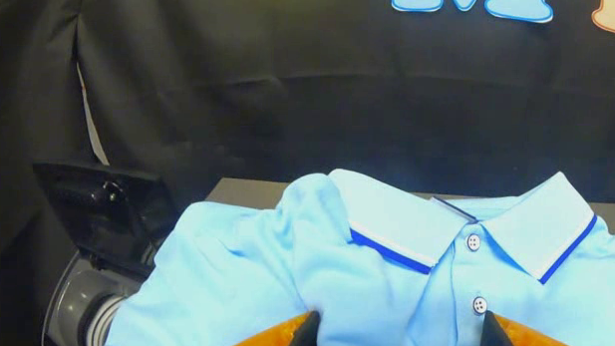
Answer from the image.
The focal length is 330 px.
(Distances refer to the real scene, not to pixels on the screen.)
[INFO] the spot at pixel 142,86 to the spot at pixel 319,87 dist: 51 cm
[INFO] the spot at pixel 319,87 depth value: 78 cm
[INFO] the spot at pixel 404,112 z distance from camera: 75 cm
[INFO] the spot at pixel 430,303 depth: 15 cm
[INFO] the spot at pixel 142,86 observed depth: 82 cm
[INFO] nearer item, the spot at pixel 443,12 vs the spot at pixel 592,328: The spot at pixel 592,328
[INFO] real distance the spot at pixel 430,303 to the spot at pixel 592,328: 10 cm
